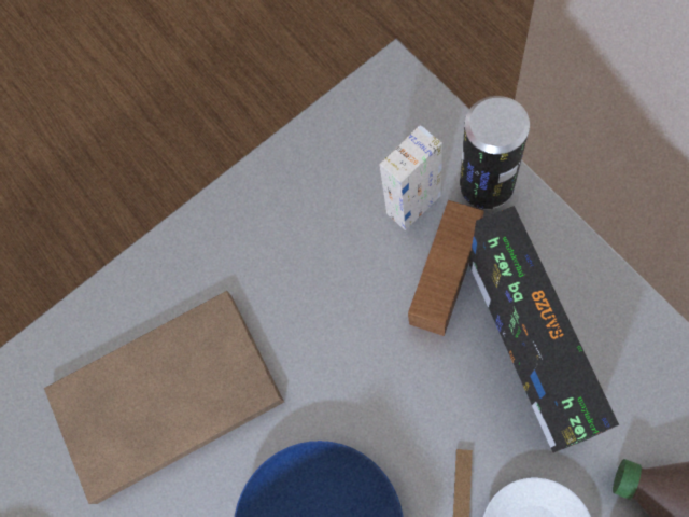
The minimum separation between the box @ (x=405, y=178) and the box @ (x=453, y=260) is 0.8 inches.
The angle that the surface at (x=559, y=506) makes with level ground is 41 deg.
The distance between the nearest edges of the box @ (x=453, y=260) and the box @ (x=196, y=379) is 5.4 inches.
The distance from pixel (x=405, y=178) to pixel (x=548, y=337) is 6.9 inches.
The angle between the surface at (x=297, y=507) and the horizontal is 0 deg.
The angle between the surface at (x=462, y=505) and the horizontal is 0 deg.
